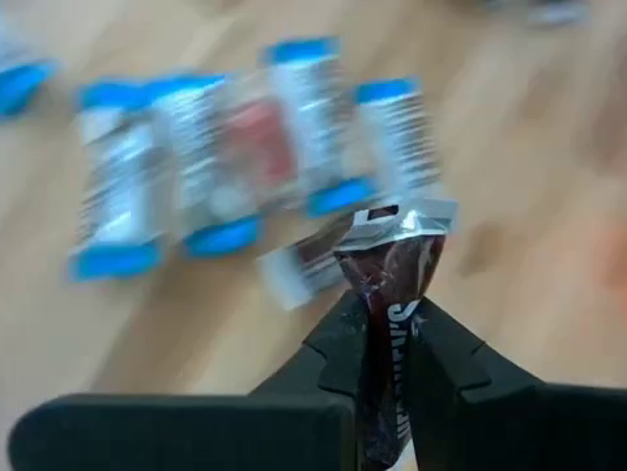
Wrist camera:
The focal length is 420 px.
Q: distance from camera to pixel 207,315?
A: In this image, the depth of pixel 207,315 is roughly 21.8 cm.
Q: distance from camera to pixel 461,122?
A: In this image, the depth of pixel 461,122 is roughly 25.6 cm.
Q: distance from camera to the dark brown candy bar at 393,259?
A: In this image, the depth of the dark brown candy bar at 393,259 is roughly 8.8 cm.
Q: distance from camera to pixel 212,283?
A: In this image, the depth of pixel 212,283 is roughly 21.9 cm.
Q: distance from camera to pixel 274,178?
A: In this image, the depth of pixel 274,178 is roughly 22.1 cm.
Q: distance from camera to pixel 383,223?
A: In this image, the depth of pixel 383,223 is roughly 9.1 cm.
